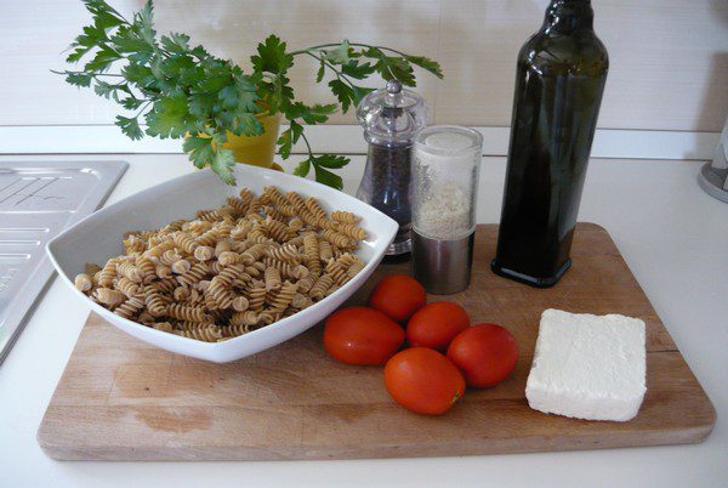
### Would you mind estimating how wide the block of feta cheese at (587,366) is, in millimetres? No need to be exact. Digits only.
83

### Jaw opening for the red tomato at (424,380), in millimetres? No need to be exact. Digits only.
46

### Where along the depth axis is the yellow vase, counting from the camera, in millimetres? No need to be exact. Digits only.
880

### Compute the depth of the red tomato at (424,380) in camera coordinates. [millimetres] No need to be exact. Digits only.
669

